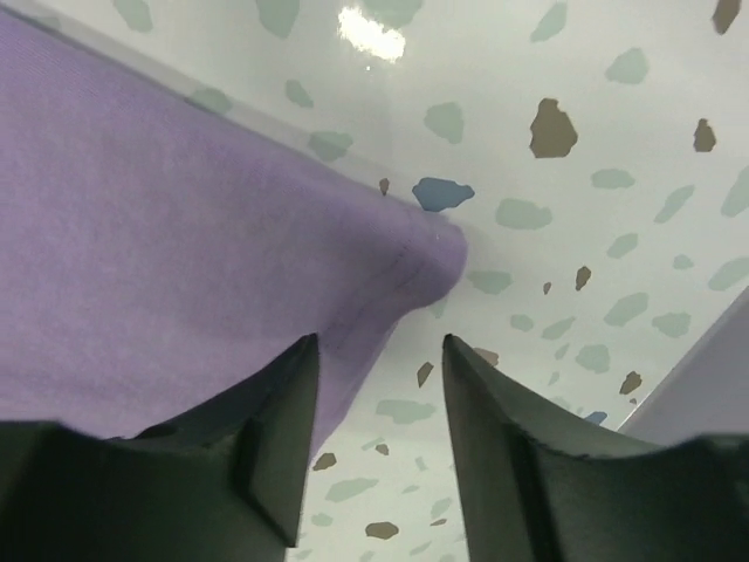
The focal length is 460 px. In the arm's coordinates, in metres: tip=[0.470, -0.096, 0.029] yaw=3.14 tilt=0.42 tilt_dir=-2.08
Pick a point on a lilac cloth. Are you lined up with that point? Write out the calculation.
Lilac cloth: pixel (176, 245)
Where the gripper would land: (371, 319)
Gap right in the picture ≈ -0.058 m
Gap up in the picture ≈ 0.034 m
Picture right, in the arm's axes = (cos(yaw), sin(yaw)) = (cos(3.14), sin(3.14)) = (-1.000, 0.002)
Picture up, in the arm's axes = (-sin(yaw), cos(yaw)) = (-0.002, -1.000)
Move = gap right * picture right + gap up * picture up = -0.058 * (-1.000, 0.002) + 0.034 * (-0.002, -1.000) = (0.058, -0.034) m
New position = tip + move = (0.470, -0.096) + (0.058, -0.034) = (0.528, -0.130) m
Length of the move = sqrt(0.058^2 + (-0.034)^2) = 0.067 m
Lined up (within 0.02 m)? 0.067 >= 0.02, so no
